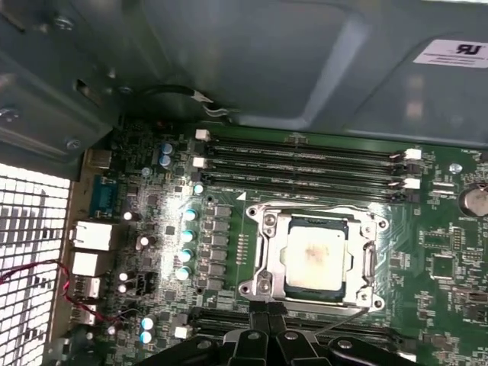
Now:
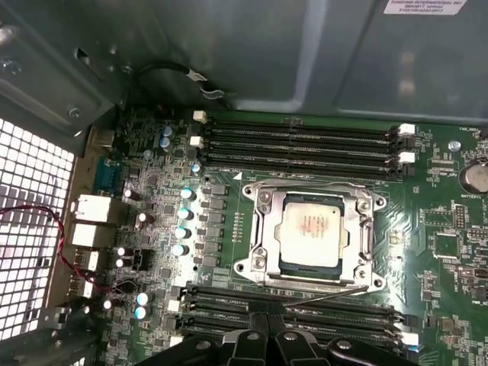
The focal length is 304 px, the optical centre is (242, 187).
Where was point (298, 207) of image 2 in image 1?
[303, 231]
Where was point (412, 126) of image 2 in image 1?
[418, 151]
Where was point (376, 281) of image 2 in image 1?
[376, 302]
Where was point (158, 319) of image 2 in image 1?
[163, 341]
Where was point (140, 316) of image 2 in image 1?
[146, 341]
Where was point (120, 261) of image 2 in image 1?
[122, 286]
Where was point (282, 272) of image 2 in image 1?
[287, 295]
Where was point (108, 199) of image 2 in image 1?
[109, 227]
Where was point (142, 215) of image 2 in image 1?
[144, 239]
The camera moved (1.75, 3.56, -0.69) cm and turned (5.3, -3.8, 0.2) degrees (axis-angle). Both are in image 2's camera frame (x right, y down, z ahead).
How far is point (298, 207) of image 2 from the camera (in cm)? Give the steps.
Match in image 1: (303, 231)
Lens distortion: small
Without the rotation = (303, 231) rotated by (-5.3, 3.8, -0.2) degrees = (326, 261)
Shift in y = 261 − 207 = 54 px
Pixels from centre = 261 − 187 = 74 px
Depth = (focal length × move down − pixels from centre × move ahead) / shift = (304 × 3.56 − 74 × (-0.69)) / 54 = (1082.24 − (-51.06)) / 54 = 1133.3 / 54 = 21.0 cm
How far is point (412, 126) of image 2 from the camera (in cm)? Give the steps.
Match in image 1: (418, 151)
Lens distortion: small
Without the rotation = (418, 151) rotated by (-5.3, 3.8, -0.2) degrees = (445, 178)
Shift in y = 178 − 126 = 52 px
Pixels from centre = 178 − 187 = -9 px
Depth = (focal length × move down − pixels from centre × move ahead) / shift = (304 × 3.56 − (-9) × (-0.69)) / 52 = (1082.24 − 6.21) / 52 = 1076.03 / 52 = 20.7 cm
